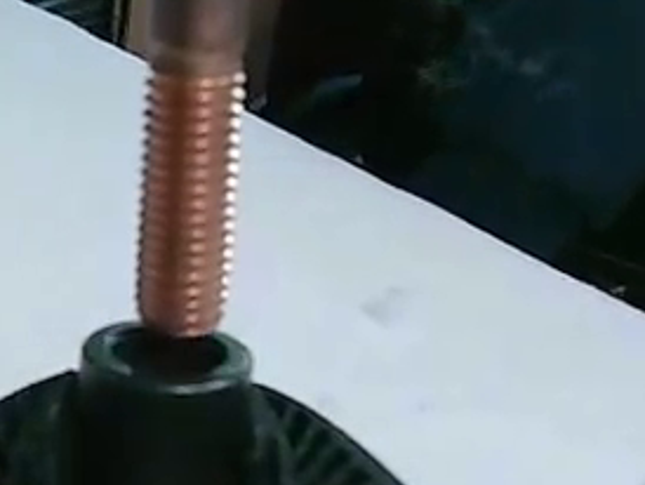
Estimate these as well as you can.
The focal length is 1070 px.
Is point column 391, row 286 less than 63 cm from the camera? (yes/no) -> yes
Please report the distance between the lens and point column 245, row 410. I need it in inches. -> approximately 4.6 in
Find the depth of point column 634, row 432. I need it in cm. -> approximately 36.5 cm
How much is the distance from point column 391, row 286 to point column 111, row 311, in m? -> approximately 0.109 m
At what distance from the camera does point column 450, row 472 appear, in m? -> approximately 0.321 m
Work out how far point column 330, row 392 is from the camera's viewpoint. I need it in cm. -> approximately 33.5 cm
